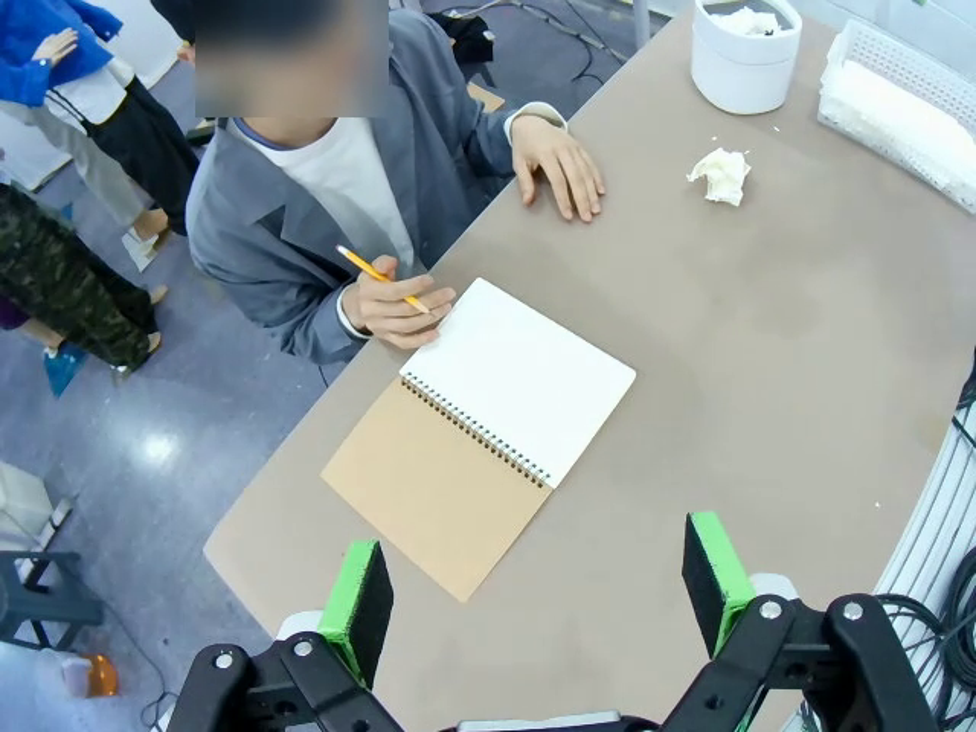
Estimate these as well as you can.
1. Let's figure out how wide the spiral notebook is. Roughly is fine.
The spiral notebook is roughly 283 millimeters across.
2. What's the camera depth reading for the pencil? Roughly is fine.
The distance from the camera to the pencil comes out to 560 millimeters.
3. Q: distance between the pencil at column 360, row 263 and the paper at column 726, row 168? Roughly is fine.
The paper at column 726, row 168 lies at a distance from the pencil at column 360, row 263 of about 439 millimeters.
